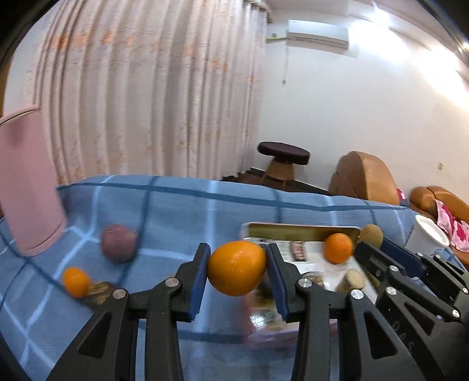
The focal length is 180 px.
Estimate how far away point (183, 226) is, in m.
0.26
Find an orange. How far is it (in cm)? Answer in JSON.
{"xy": [236, 265], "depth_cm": 9.9}
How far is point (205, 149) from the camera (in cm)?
157.4
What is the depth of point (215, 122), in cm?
156.8
